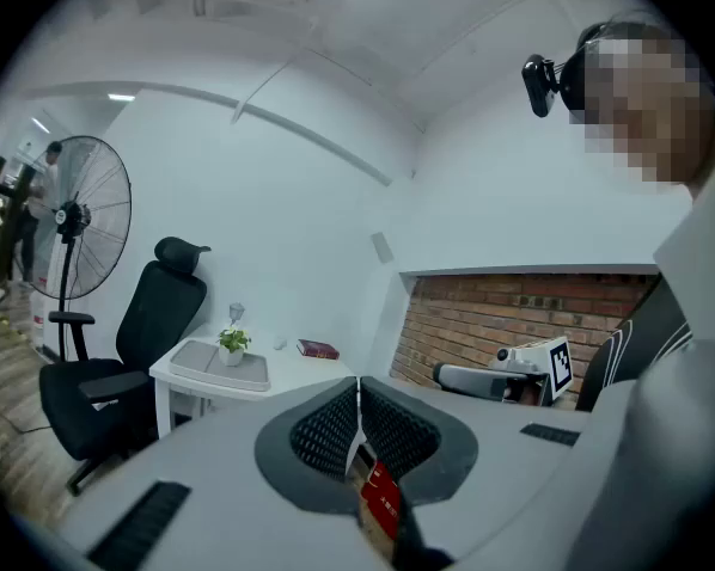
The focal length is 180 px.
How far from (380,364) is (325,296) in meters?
0.585

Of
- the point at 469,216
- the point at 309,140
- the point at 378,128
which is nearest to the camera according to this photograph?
the point at 469,216

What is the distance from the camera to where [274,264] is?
986 millimetres

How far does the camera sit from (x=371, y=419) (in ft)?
0.281

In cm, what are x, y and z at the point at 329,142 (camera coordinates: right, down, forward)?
(-19.5, -101.2, 107.8)

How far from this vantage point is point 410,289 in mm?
1252

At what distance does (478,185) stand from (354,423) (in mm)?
1255

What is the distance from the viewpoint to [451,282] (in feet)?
3.270

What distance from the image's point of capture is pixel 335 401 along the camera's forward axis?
0.249ft

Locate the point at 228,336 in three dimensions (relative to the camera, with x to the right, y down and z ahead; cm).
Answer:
(-40.0, 15.7, 47.9)

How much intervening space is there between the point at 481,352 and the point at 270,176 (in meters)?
1.500

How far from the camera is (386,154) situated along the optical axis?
129.2cm

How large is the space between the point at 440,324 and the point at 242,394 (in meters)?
0.978

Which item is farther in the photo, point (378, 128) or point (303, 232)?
point (378, 128)

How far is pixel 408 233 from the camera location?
1274mm

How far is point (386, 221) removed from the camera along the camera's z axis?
1.207m

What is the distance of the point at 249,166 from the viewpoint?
88.3cm

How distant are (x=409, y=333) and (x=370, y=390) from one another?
1140 mm

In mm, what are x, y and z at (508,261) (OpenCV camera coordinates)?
(663, -111, 656)

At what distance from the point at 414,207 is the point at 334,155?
71.5 centimetres

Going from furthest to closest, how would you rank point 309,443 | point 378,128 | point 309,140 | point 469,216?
1. point 378,128
2. point 309,140
3. point 469,216
4. point 309,443

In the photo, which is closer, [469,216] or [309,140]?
[469,216]

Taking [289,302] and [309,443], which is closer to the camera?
[309,443]
